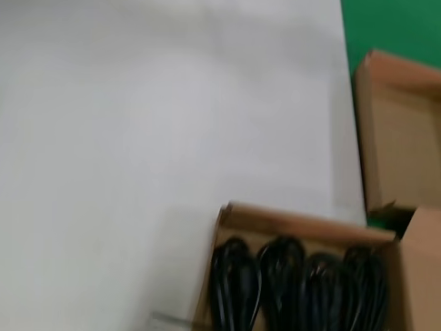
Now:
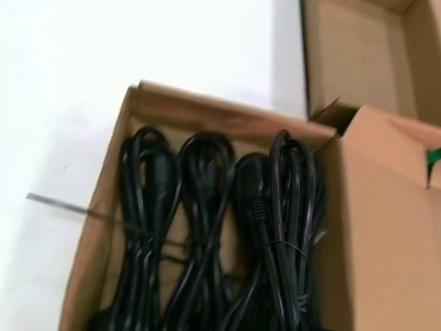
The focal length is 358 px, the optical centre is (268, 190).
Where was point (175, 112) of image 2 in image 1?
[255, 223]
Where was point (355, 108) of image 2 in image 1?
[411, 210]
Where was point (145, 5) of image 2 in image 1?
[223, 120]
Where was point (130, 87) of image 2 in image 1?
[221, 209]
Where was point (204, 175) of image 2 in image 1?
[279, 276]
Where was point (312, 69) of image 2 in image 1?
[368, 168]
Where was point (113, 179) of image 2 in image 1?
[206, 288]
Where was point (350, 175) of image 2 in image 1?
[410, 275]
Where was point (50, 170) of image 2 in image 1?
[153, 277]
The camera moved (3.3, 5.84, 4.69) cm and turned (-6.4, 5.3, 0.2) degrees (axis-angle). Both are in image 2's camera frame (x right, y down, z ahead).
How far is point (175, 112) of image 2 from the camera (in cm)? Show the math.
Same point in image 1: (255, 223)
Lens distortion: small
With the camera's turn undone = (255, 223) rotated by (6.4, -5.3, -0.2) degrees = (222, 183)
Disparity in y = 183 − 112 = 71 px
Pixels from centre = 183 − 190 = -7 px
Depth = (focal length × move down − pixels from centre × move ahead) ÷ disparity = (358 × 5.84 − (-7) × 4.69) ÷ 71 = (2090.72 − (-32.83)) ÷ 71 = 2123.55 ÷ 71 = 29.9 cm
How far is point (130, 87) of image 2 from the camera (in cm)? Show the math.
Same point in image 1: (221, 209)
Lens distortion: small
With the camera's turn undone = (221, 209) rotated by (6.4, -5.3, -0.2) degrees = (187, 169)
Disparity in y = 169 − 87 = 82 px
Pixels from centre = 169 − 190 = -21 px
Depth = (focal length × move down − pixels from centre × move ahead) ÷ disparity = (358 × 5.84 − (-21) × 4.69) ÷ 82 = (2090.72 − (-98.49)) ÷ 82 = 2189.21 ÷ 82 = 26.7 cm
